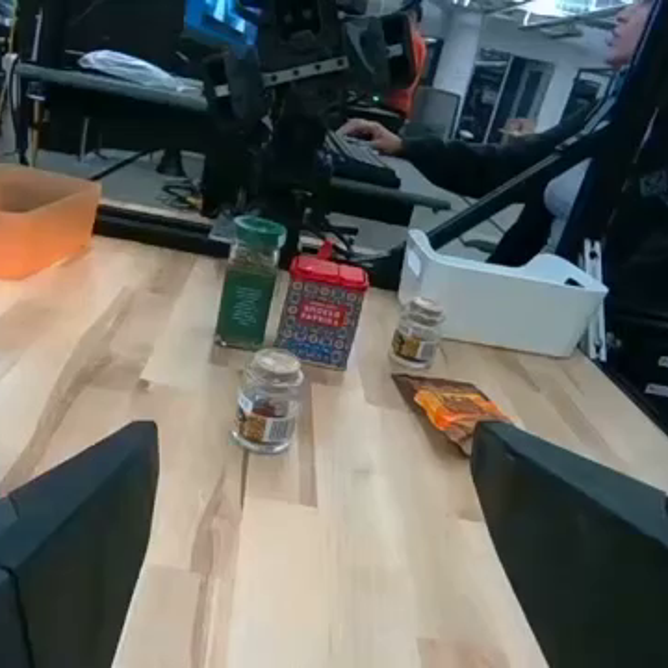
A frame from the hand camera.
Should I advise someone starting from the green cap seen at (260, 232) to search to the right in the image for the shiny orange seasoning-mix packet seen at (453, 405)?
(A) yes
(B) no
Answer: A
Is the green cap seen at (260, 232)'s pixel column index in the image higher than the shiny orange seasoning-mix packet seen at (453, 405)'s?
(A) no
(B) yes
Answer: A
